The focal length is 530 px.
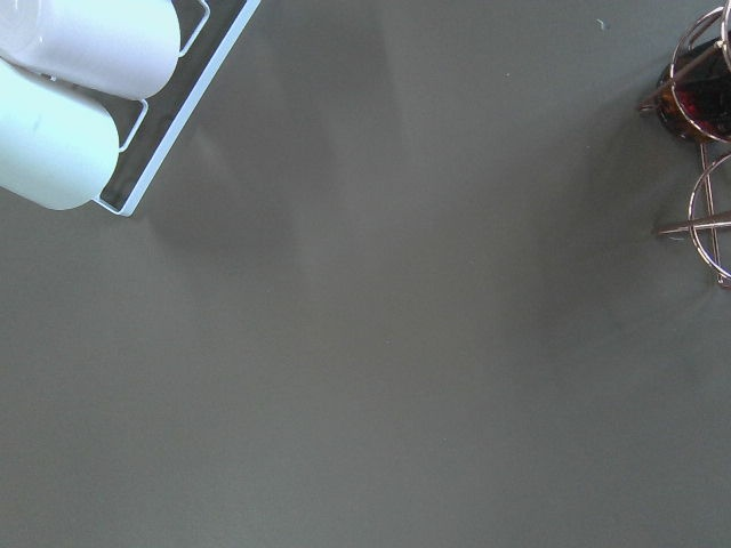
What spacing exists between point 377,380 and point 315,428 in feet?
0.20

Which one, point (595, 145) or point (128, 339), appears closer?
point (595, 145)

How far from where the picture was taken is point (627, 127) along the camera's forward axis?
1.261 feet

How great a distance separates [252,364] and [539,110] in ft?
0.94

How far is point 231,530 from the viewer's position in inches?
16.09

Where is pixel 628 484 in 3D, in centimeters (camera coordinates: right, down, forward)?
(18.8, 14.8, 37.9)

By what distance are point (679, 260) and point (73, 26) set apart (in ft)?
1.33

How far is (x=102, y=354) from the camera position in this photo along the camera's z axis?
0.42m

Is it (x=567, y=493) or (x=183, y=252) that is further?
(x=183, y=252)

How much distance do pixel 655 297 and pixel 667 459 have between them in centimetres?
11.6

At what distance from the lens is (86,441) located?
1.387 ft

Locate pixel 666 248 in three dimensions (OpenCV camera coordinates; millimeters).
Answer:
(215, -21, 380)

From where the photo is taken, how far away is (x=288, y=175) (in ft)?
1.34

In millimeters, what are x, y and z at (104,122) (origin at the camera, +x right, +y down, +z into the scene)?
(-161, -95, 327)

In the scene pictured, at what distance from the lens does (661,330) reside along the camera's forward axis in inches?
14.92

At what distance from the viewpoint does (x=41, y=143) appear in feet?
0.94

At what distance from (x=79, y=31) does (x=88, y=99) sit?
0.178ft

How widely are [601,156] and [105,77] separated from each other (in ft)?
1.09

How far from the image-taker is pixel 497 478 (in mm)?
388

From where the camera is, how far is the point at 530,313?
38.9cm
